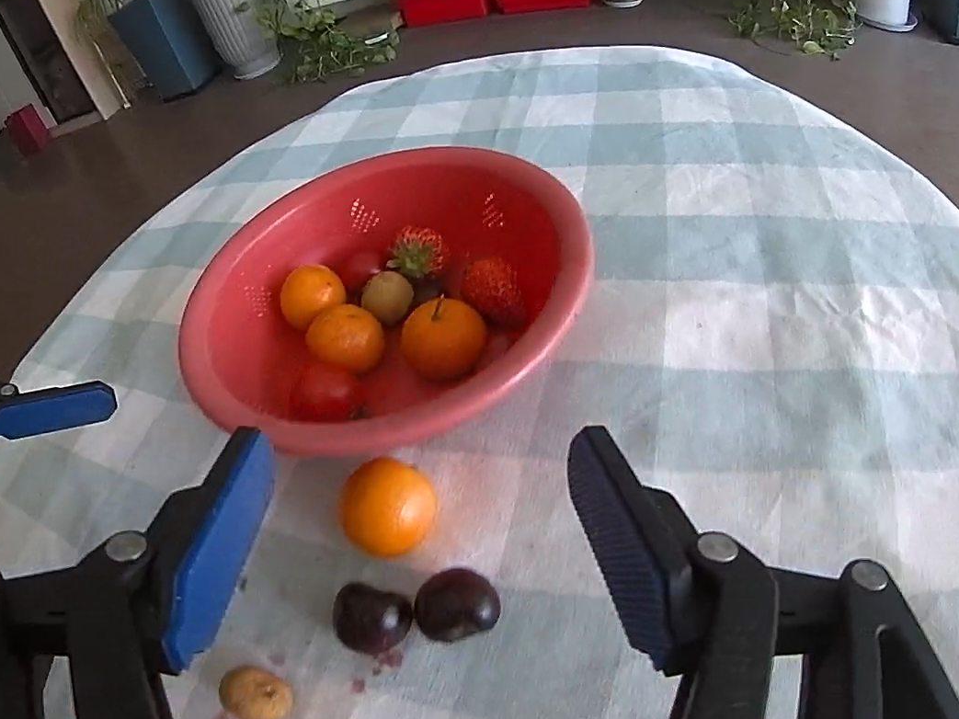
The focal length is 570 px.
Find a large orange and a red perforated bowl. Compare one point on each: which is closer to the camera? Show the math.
Large orange: at (388, 502), depth ≈ 19.7 cm
Red perforated bowl: at (490, 203), depth ≈ 30.0 cm
Comparison: 19.7 < 30.0
Closer: large orange
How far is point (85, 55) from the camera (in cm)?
246.4
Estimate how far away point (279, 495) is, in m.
0.247
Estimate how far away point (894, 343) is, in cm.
19.9
